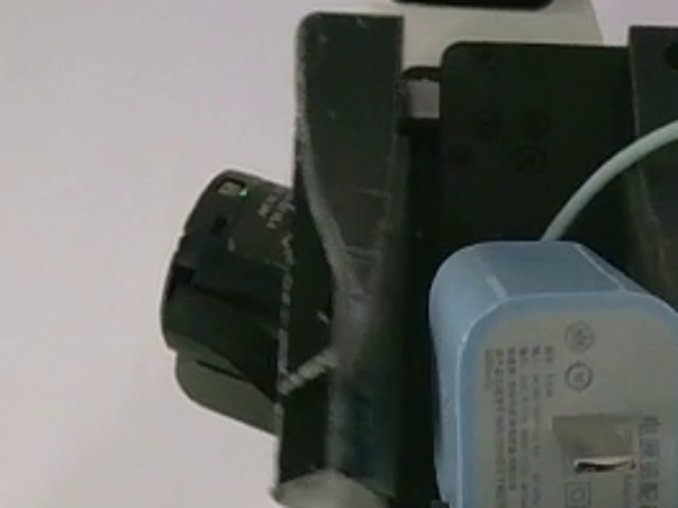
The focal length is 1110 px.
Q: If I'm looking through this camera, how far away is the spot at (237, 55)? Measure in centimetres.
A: It's roughly 85.3cm from the lens.
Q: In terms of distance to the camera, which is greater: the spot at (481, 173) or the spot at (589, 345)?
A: The spot at (481, 173), by depth.
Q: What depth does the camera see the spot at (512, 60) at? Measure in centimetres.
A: The depth is 24.3cm.
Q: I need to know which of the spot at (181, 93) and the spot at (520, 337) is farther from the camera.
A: The spot at (181, 93) is farther.
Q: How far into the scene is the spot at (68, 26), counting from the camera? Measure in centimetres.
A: 88.2cm or so.
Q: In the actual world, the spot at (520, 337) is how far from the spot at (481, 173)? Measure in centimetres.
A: It's about 11.7cm.
